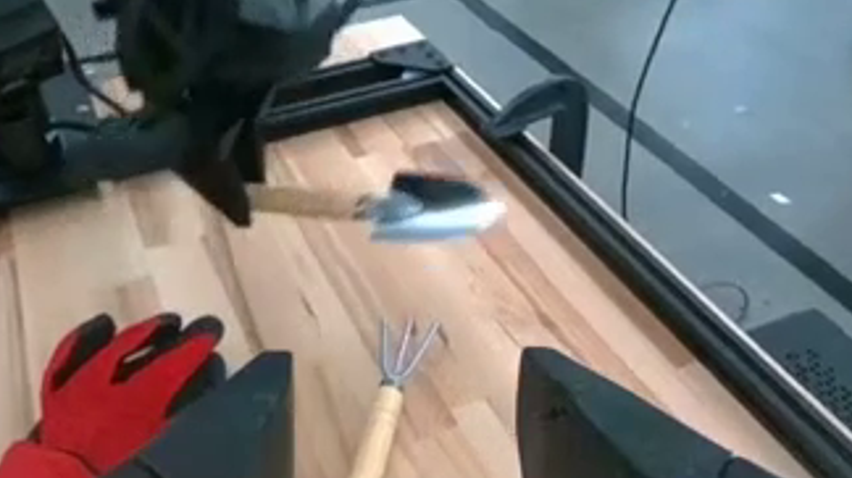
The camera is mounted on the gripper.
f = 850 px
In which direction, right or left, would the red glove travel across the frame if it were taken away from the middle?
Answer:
left
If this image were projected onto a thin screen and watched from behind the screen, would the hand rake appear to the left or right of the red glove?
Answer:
left
